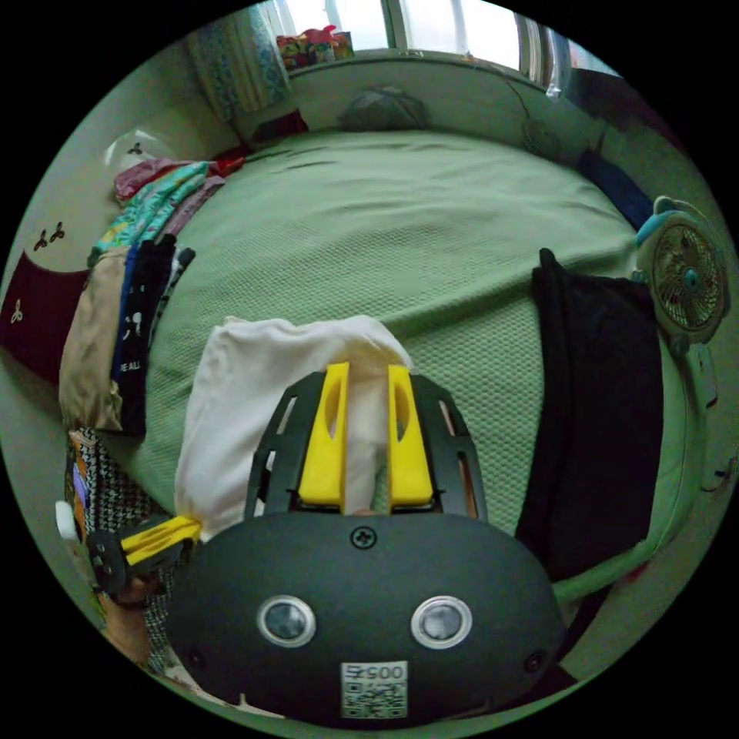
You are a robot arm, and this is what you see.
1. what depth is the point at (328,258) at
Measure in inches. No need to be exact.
11 in
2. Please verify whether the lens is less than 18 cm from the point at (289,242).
No
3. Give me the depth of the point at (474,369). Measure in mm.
201 mm
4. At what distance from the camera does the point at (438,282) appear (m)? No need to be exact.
0.24 m
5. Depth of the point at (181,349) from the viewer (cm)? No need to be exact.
26 cm
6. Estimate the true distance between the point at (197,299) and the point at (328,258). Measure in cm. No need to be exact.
24 cm
